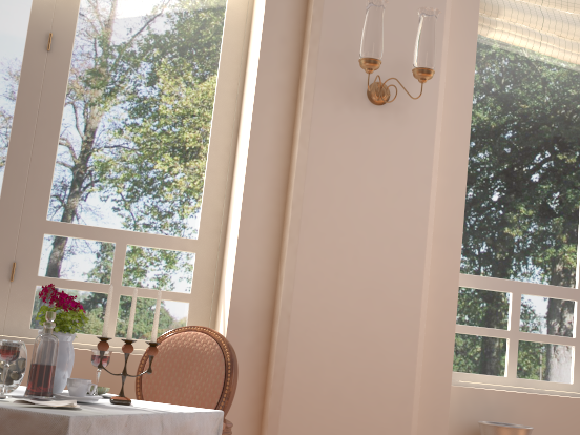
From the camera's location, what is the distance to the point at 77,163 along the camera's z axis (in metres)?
4.02

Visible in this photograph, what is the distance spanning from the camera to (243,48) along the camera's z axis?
13.9ft

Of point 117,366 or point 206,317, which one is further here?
point 206,317

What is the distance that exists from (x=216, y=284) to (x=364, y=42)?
125cm

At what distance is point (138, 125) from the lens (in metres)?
4.10

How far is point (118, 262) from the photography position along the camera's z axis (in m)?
4.00

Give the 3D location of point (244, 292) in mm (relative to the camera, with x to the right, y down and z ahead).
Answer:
(-182, 300, 3744)

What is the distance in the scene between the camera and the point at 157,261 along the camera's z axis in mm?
4042

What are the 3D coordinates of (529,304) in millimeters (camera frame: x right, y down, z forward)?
(1136, 412, 4396)

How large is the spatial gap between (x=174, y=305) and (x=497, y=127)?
69.3 inches

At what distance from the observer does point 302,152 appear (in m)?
3.73

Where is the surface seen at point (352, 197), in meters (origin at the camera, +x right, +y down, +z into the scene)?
(0.25, -0.08, 3.73)

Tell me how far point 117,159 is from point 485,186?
68.0 inches

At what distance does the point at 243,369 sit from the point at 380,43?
4.54 feet

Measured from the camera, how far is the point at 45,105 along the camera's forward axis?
4.01 metres

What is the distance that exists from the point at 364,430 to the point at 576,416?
3.84ft

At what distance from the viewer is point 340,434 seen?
3.60 m

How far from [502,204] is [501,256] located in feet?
0.83

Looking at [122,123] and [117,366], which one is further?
[122,123]

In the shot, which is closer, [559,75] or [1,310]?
[1,310]

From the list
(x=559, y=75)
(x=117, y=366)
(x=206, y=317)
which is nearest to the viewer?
(x=117, y=366)

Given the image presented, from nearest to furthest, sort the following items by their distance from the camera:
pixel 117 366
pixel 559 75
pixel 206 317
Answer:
pixel 117 366 → pixel 206 317 → pixel 559 75

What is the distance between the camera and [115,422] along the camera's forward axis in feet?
7.18
